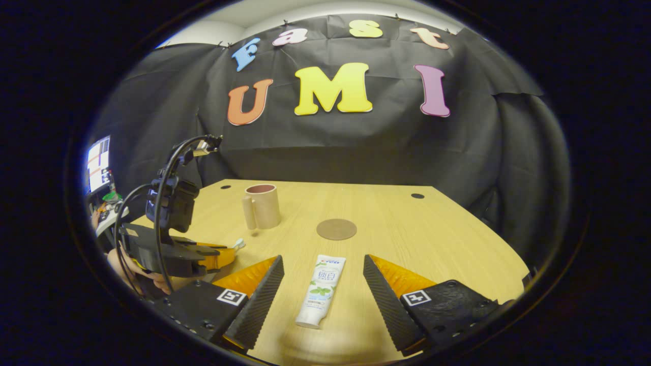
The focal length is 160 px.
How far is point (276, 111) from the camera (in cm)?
69.3
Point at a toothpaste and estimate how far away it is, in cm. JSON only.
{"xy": [322, 290], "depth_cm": 18.0}
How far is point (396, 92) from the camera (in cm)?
52.4
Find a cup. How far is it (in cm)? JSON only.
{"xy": [263, 206], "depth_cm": 34.4}
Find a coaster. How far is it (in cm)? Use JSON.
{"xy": [336, 230], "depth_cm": 36.0}
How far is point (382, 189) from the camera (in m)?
0.63
